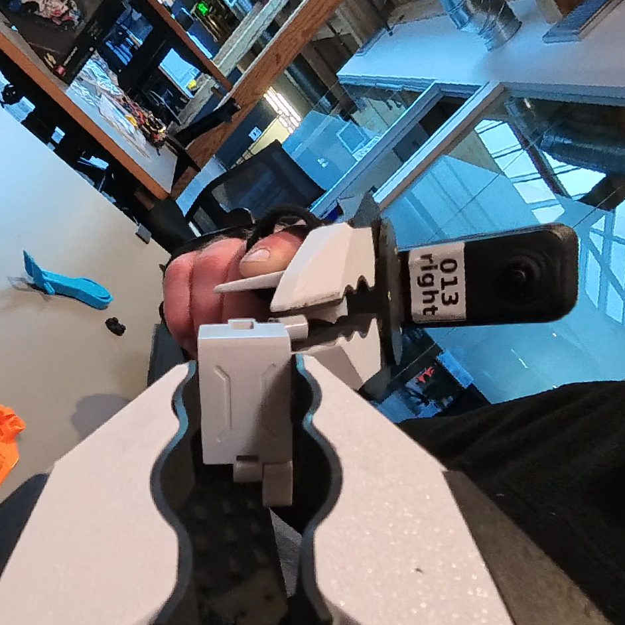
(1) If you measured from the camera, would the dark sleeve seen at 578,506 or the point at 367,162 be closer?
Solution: the dark sleeve seen at 578,506
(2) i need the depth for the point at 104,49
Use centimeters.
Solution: 450 centimeters
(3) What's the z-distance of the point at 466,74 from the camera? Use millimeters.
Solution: 4770 millimeters
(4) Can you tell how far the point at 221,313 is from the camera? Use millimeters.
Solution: 260 millimeters
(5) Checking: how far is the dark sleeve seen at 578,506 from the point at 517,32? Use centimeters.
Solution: 495 centimeters
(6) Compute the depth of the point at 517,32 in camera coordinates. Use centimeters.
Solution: 464 centimeters
